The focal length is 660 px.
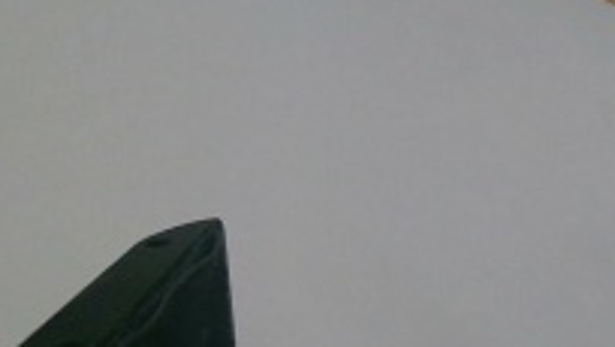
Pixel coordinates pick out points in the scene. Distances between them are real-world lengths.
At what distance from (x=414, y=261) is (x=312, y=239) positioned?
3.3 cm

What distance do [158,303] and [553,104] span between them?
264 mm

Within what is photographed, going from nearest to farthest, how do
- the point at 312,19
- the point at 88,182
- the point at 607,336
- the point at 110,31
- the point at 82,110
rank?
1. the point at 607,336
2. the point at 88,182
3. the point at 82,110
4. the point at 110,31
5. the point at 312,19

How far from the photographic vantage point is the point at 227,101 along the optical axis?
267 mm

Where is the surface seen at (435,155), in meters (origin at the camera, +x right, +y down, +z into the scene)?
(0.051, -0.007, 0.254)

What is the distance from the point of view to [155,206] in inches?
8.49

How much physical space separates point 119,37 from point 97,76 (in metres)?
0.032

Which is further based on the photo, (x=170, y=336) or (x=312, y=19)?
(x=312, y=19)

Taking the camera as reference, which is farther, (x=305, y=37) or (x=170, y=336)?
(x=305, y=37)

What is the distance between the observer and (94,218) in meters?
0.209

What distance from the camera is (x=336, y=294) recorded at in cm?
19.3

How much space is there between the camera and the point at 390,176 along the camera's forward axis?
0.787 ft

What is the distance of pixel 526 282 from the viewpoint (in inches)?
7.99

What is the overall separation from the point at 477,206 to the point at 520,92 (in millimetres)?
97

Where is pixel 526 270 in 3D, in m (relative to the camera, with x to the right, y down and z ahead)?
(0.073, 0.032, 0.208)

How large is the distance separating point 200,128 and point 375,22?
0.431 ft

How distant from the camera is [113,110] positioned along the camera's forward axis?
253 millimetres

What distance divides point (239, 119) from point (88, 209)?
2.70 inches

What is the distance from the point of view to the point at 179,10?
322mm

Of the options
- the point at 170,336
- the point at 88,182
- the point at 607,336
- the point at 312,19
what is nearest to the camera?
the point at 170,336

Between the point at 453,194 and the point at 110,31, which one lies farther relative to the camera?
the point at 110,31

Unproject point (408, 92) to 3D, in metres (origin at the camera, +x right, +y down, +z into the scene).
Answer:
(0.045, -0.036, 0.290)

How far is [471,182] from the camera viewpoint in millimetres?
243
